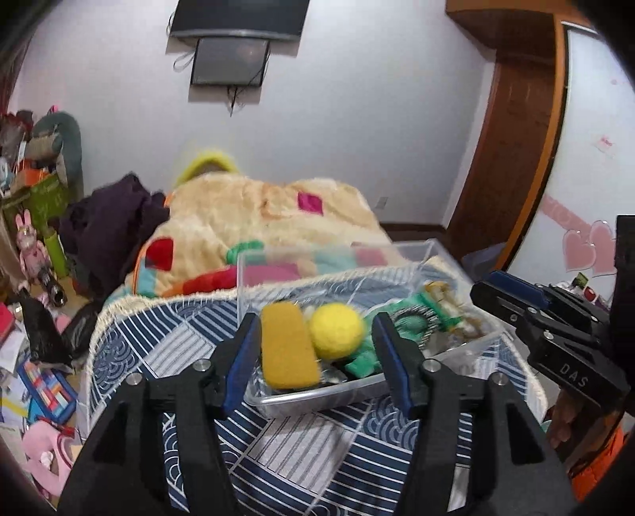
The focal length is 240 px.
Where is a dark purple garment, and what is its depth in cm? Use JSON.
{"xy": [135, 215], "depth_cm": 46.7}
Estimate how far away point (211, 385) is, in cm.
7.0
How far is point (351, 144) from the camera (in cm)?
147.8
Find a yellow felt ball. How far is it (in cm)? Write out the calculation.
Location: (336, 328)
Endpoints: (329, 303), (345, 356)
Span in the image = sqrt((345 - 329)^2 + (356 - 303)^2) = 55 px
Real span ≈ 4.4 cm
Depth = focal length * real span / span in the image = 240 * 4.4 / 55 = 19.2 cm
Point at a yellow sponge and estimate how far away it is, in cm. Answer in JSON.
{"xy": [289, 361], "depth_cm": 15.3}
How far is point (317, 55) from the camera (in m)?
1.05
